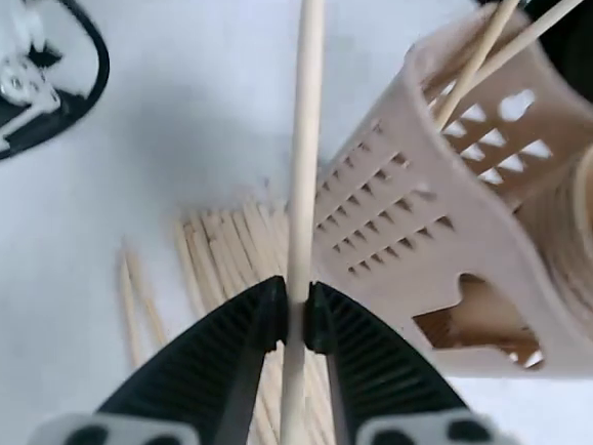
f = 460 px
Locate the basket and estimate the distance from the camera (metres).
=> 438,237, 0.20 m
How far off is the spot at pixel 356,130 from the spot at pixel 441,273? Round it.
=> ~0.08 m
Judging from the image, how far is the spot at pixel 455,353 from the spot at pixel 307,385? Round it.
=> ~0.09 m
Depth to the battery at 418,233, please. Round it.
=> I don't see a battery.
